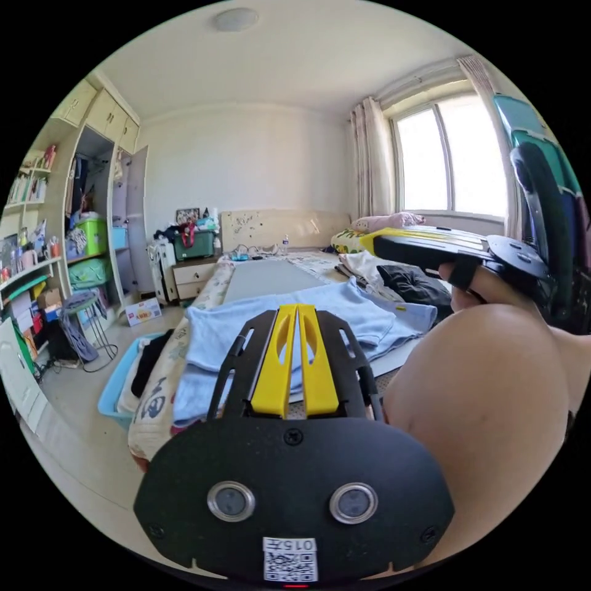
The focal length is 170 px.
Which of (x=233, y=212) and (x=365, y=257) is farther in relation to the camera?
(x=233, y=212)

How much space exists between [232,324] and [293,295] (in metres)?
0.207

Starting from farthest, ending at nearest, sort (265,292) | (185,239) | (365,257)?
(185,239) → (365,257) → (265,292)

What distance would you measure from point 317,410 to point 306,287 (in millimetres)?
680

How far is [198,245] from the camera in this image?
1733mm

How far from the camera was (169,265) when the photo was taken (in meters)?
1.547

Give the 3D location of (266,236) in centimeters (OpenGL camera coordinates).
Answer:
(-43.1, 87.7, -220.2)

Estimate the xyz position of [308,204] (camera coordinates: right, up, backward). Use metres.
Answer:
(0.153, 1.434, -2.313)

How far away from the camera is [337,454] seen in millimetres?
39

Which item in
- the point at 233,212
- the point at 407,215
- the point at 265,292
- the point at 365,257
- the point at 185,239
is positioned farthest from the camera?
the point at 233,212

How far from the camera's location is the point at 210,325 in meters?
0.372

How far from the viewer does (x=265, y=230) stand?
218.1 centimetres

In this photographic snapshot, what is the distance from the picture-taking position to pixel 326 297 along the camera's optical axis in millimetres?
538

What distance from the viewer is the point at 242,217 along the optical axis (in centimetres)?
204.5

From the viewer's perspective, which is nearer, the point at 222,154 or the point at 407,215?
the point at 407,215

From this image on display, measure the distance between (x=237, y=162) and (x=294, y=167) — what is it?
804 mm

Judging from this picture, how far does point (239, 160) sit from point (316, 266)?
193.3 centimetres

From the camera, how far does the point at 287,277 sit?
0.919 metres

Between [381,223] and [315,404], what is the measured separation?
1800 millimetres

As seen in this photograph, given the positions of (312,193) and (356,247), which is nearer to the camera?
(356,247)

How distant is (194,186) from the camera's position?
1.697 metres

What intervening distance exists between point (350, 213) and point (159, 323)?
2.971 meters

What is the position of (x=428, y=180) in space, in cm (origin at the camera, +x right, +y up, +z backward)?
(149.1, 138.5, -134.5)
